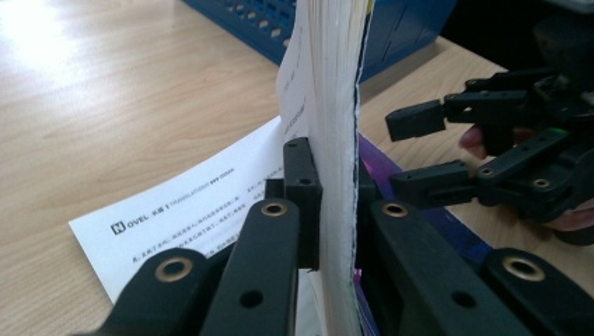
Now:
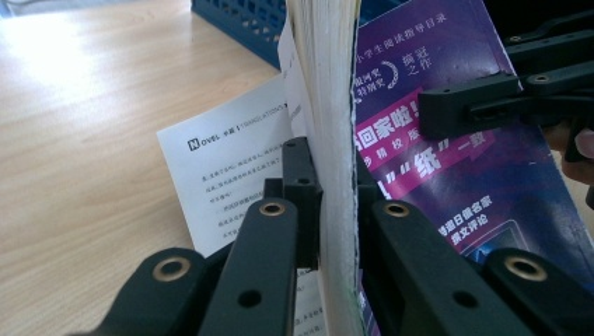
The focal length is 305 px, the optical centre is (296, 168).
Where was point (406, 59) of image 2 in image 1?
moved
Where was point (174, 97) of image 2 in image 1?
[150, 87]
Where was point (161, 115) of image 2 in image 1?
[135, 107]
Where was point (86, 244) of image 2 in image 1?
[40, 253]
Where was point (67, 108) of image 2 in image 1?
[30, 100]
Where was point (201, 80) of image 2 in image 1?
[181, 69]
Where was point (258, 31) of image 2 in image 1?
[243, 16]
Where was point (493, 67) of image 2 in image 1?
moved
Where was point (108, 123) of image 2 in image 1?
[75, 117]
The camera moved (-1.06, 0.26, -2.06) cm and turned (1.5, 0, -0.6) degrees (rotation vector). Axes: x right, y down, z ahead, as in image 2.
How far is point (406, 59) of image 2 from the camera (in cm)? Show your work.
Same point in image 1: it moved, so can't triangulate
Estimated depth ~ 14.6 cm
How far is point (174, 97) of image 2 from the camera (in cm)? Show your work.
Same point in image 1: (150, 87)
Lens distortion: small
With the camera's turn undone = (150, 87) rotated by (-1.5, 0, 0.6) degrees = (152, 94)
Disparity in x = 152 - 174 = -22 px
Pixels from centre = 152 - 296 = -144 px
Depth = (focal length * move right - pixels from centre * move ahead) / disparity = (305 * (-1.06) - (-144) * (-2.06)) / (-22) = (-323.3 - 296.64) / (-22) = -619.94 / (-22) = 28.2 cm
